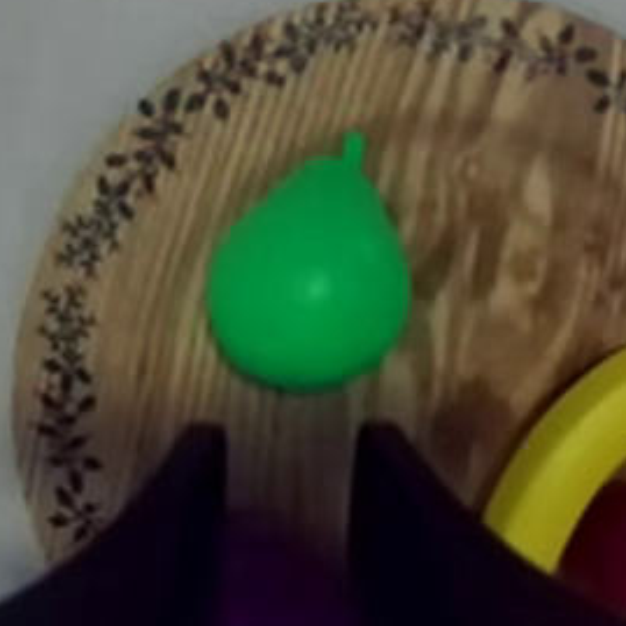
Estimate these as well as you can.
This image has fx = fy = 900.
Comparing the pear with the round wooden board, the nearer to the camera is the pear.
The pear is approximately 3 inches in width.
